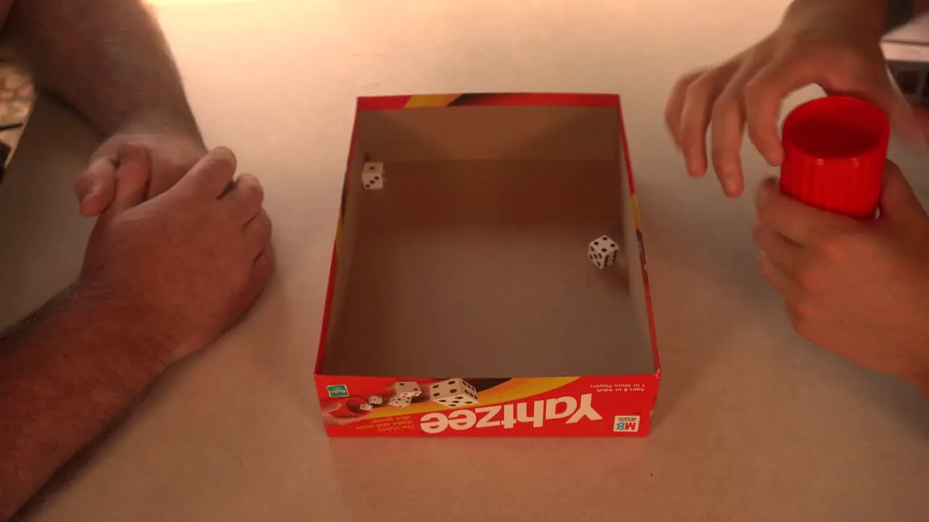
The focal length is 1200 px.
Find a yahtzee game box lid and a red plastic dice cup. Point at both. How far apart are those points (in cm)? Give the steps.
Yahtzee game box lid: at (488, 272), depth ≈ 87.2 cm
Red plastic dice cup: at (835, 155), depth ≈ 70.5 cm
Gap in the image plane ≈ 21.2 cm
Depth gap = 87.2 - 70.5 = 16.7 cm
Total distance = √(gap in the image plane² + depth gap²) = √(21.2² + 16.7²) = 27.0 cm
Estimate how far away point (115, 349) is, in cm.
78.9
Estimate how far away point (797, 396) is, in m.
0.78
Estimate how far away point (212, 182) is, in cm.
86.8
